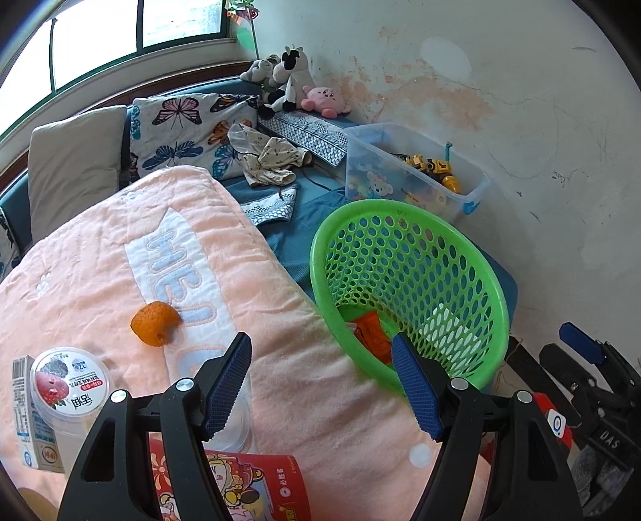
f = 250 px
**Tell me the distance from the viewpoint to the orange peel seen at (155, 323). [centimeters] Number only.**
17.1

**Is the green basket seen at (481, 281) nearer to the point the photo was taken from than the red can seen at (257, 481)? True or false?**
False

**Tell me the distance between the camera and pixel (448, 282). [centimeters] Number only.**
35.5

**how far away is pixel (359, 192) from the camera in this shot
[centimeters] Number only.**
77.6

**Pixel (431, 348) and pixel (367, 151): which of them is farther from the lens?**
pixel (367, 151)

**What is the Euclidean distance between the green basket seen at (481, 281) and pixel (476, 330)? [centimeters] Number only.**
7.2

